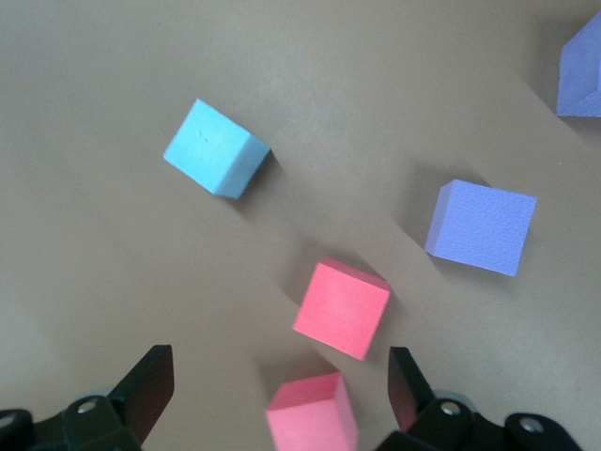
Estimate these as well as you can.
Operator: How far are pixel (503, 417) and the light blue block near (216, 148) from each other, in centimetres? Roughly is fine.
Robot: 35 centimetres
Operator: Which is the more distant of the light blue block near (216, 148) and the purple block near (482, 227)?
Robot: the light blue block
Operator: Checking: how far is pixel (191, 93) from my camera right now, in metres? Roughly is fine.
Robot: 0.38 metres
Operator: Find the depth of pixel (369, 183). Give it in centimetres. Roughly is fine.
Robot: 34 centimetres
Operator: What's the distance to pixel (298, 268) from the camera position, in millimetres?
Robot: 358 millimetres
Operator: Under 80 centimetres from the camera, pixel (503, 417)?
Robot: yes
